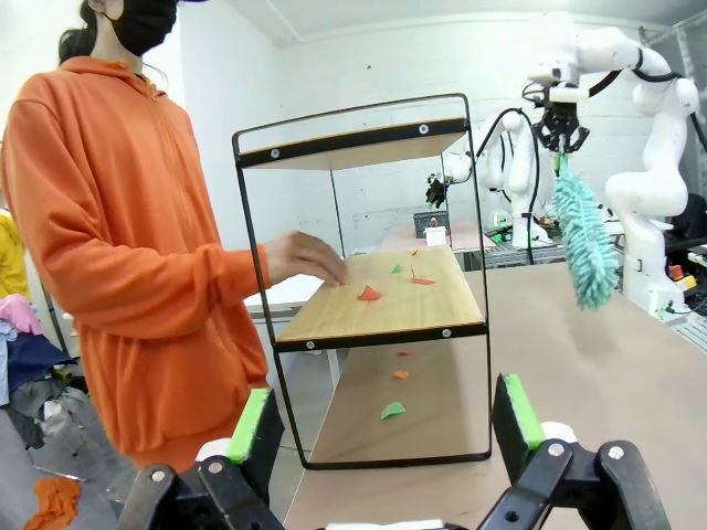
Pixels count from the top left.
Identify the one closer to the camera: the point at <557, 103> or the point at <307, 364>.
=> the point at <557, 103>
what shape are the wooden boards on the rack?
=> They're flat and rectangular.
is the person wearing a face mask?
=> Yes, they have a black face mask on.
Range to the point at <21, 348>?
=> 1.03 meters
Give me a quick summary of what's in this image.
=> A person in an orange hoodie and black mask reaches over a black-framed wooden shelf scattered with small colored scraps, while a white robot arm holds a fluffy teal duster nearby.
The point at <264, 94> and the shelf at <377, 319>: which of them is farther from the lens?
=> the point at <264, 94>
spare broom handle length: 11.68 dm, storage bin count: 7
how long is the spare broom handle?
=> The spare broom handle is 11.68 dm long.
What's the z-distance of the point at <343, 38> from the camera?
=> 3.22 meters
